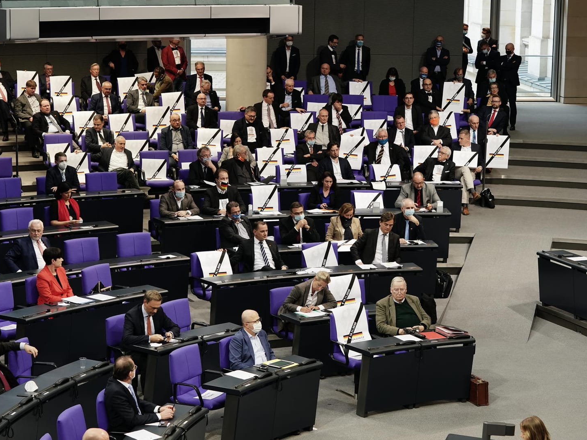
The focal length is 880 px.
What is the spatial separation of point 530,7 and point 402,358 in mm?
15736

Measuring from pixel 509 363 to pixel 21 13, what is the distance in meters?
7.70

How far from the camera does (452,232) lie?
1319 cm

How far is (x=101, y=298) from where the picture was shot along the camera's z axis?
8940mm

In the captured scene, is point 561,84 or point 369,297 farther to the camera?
point 561,84

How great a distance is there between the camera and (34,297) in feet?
29.6

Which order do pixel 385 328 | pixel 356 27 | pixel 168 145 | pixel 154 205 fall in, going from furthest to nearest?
pixel 356 27 → pixel 168 145 → pixel 154 205 → pixel 385 328

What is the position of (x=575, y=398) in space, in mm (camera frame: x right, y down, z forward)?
(2775, 1753, 8707)

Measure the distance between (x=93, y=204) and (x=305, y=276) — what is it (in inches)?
137

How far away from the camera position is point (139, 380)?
28.4 ft

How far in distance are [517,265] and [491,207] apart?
2.63 metres

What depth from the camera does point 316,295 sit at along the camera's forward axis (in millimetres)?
9341

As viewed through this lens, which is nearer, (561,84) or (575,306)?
(575,306)

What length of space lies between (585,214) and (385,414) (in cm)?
741

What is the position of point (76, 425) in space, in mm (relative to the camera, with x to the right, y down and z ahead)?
(-1543, 1459, 6243)

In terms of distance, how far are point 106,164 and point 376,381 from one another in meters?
6.27

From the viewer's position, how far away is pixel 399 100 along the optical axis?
703 inches

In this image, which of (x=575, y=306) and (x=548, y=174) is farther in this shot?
(x=548, y=174)

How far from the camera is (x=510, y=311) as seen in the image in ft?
35.4

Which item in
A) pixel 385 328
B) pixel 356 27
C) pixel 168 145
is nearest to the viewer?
pixel 385 328

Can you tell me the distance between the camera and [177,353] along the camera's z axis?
760cm

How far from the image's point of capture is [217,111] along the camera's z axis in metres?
15.2

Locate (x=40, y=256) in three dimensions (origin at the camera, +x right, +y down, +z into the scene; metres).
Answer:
(-2.85, 0.42, 9.90)
